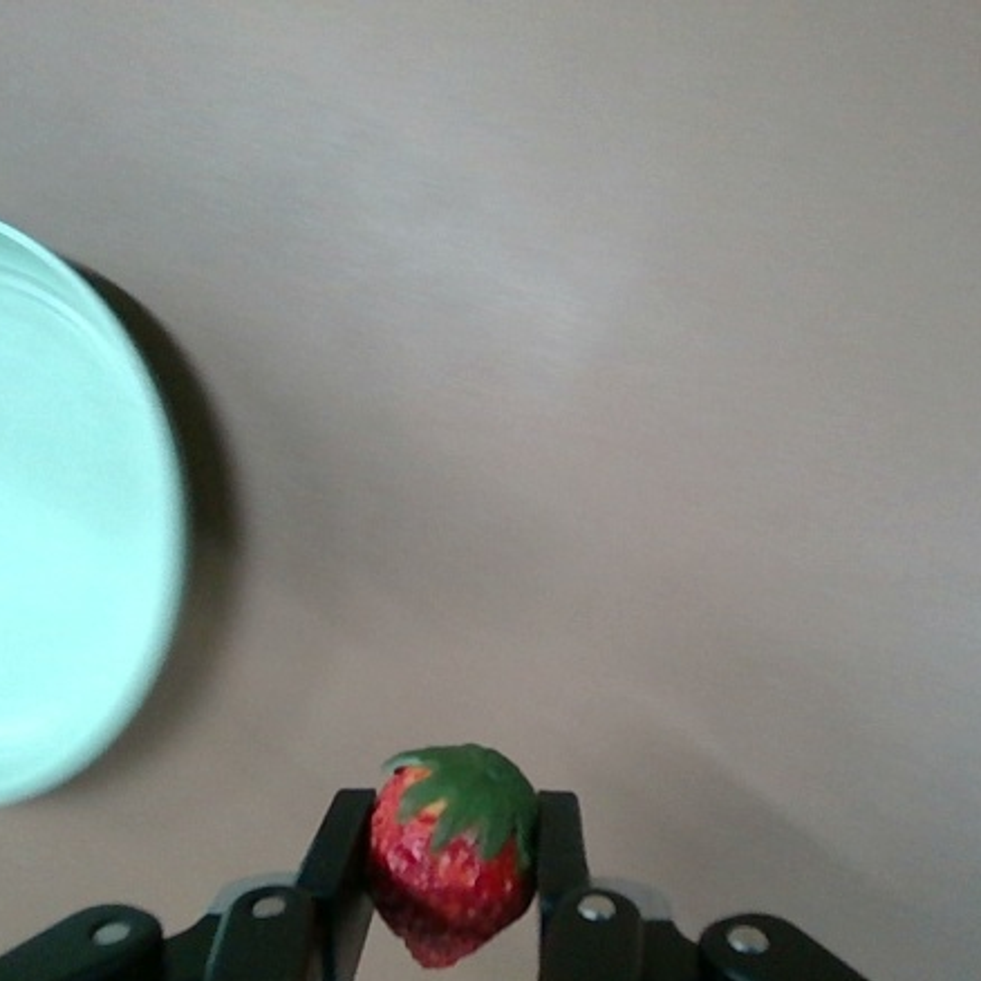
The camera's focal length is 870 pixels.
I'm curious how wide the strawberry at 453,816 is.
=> 2.5 centimetres
